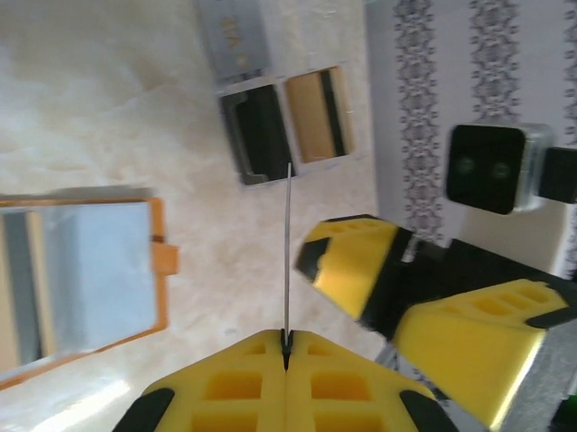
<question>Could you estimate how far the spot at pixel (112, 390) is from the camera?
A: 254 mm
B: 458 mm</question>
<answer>A: 254 mm</answer>
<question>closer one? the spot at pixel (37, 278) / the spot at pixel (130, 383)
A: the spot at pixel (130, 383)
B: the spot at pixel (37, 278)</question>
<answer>B: the spot at pixel (37, 278)</answer>
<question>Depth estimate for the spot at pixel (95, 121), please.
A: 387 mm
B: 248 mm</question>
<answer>B: 248 mm</answer>
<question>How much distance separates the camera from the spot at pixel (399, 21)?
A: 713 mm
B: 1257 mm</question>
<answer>A: 713 mm</answer>
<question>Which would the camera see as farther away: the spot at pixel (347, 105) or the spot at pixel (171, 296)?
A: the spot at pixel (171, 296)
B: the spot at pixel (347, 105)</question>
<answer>B: the spot at pixel (347, 105)</answer>
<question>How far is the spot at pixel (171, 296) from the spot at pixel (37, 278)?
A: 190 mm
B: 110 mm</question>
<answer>B: 110 mm</answer>
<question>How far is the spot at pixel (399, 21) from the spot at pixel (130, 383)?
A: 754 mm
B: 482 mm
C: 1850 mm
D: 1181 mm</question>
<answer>A: 754 mm</answer>
